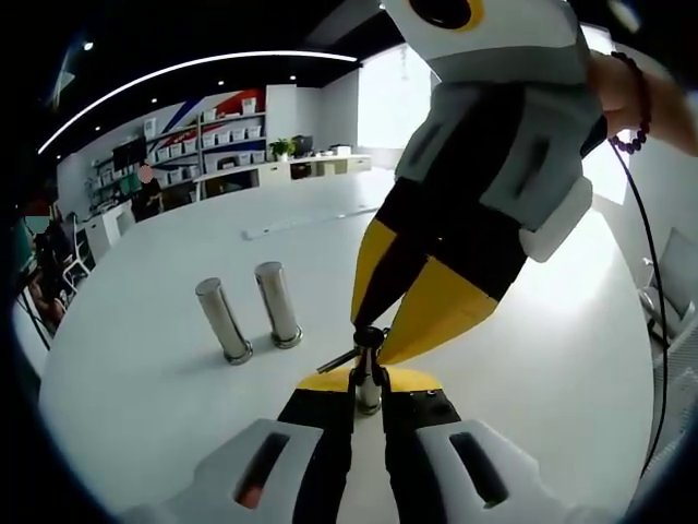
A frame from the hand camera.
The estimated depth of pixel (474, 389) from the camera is 5.2in.
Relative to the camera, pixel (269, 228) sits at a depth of 15.8in.
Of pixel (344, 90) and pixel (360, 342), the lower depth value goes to pixel (360, 342).
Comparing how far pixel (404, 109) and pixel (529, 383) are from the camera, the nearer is pixel (529, 383).
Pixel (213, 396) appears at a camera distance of 4.6in.
